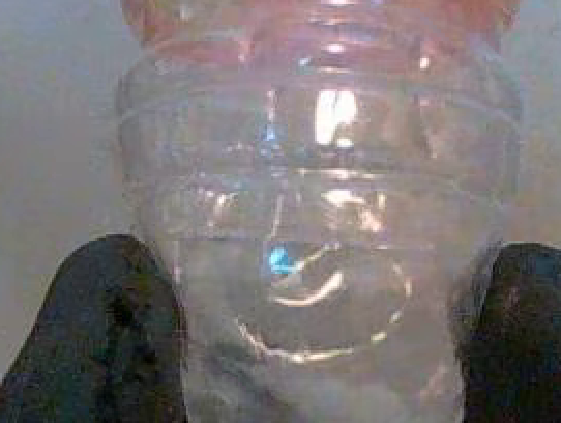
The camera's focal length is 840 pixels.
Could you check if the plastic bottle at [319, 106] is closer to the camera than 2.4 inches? No
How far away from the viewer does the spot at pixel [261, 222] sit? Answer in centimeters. The depth is 9 centimeters.
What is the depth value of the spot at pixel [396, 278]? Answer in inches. Roughly 4 inches.
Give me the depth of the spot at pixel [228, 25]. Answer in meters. About 0.09 meters from the camera.
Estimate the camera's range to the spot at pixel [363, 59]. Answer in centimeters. Roughly 9 centimeters.
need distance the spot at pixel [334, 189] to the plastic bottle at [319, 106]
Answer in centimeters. About 1 centimeter, straight-line.
